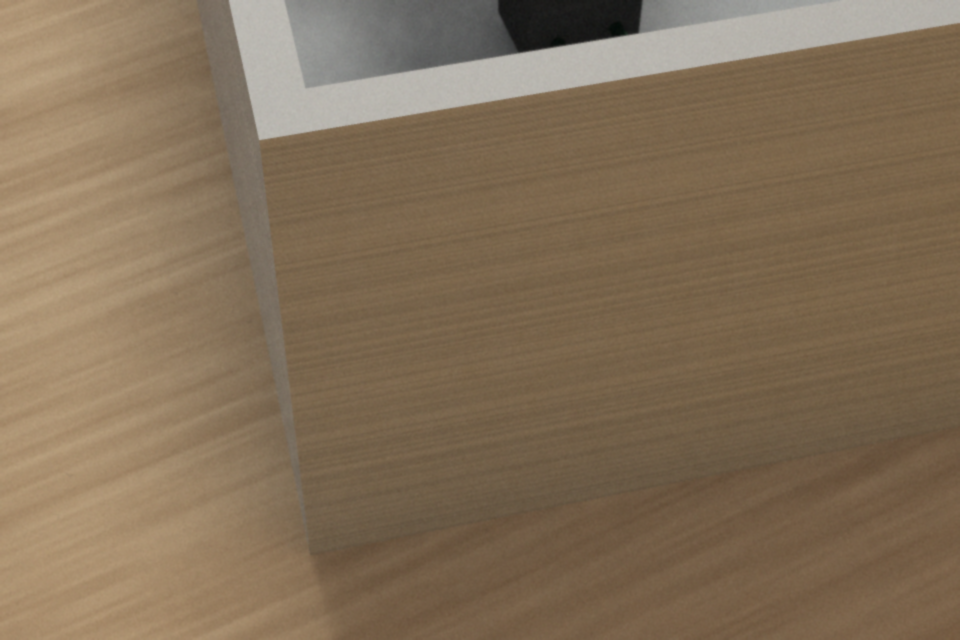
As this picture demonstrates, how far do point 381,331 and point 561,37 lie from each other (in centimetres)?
18.7

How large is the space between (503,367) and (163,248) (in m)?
0.150

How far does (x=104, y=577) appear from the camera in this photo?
0.508 meters

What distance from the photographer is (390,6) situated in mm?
619

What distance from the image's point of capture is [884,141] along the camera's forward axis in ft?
1.376

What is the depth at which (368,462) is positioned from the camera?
480 millimetres

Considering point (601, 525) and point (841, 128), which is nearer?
point (841, 128)

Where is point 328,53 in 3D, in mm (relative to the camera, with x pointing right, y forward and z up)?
(-47, 608, 83)

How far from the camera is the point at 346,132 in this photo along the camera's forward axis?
376 mm

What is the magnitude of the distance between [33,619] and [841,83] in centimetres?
24.8

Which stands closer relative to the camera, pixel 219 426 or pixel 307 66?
pixel 219 426

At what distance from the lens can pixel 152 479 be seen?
1.722 feet

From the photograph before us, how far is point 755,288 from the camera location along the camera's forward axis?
45.6 centimetres

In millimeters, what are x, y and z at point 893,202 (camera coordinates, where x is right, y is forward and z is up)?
(93, 440, 26)

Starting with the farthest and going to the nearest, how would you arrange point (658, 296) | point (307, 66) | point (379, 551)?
point (307, 66), point (379, 551), point (658, 296)

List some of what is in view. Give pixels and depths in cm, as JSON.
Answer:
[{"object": "plug", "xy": [567, 21], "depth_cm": 58.8}]

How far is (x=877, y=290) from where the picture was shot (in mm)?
469

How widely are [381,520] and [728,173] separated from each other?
14.5cm
